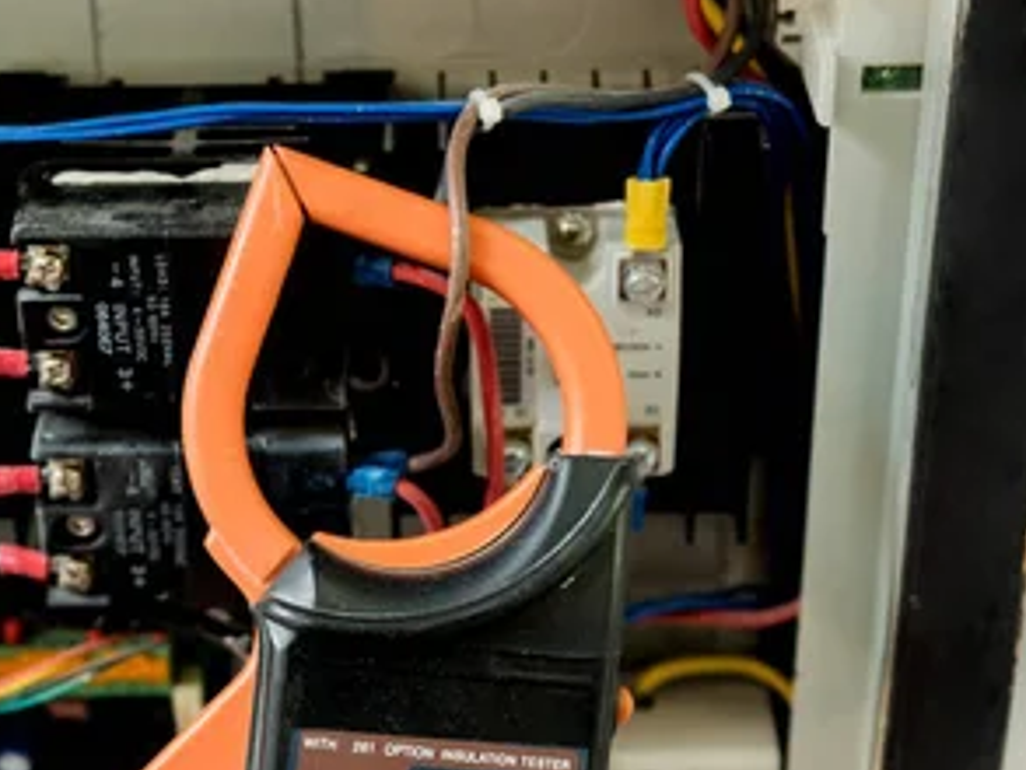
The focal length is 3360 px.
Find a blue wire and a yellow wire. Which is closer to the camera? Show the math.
Blue wire: pixel (218, 117), depth ≈ 69.5 cm
Yellow wire: pixel (712, 670), depth ≈ 78.5 cm
Depths: 69.5 < 78.5
Answer: blue wire
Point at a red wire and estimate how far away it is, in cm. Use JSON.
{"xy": [477, 365], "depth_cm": 70.5}
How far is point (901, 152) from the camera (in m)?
0.681
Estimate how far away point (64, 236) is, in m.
0.681
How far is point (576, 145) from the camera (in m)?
0.713
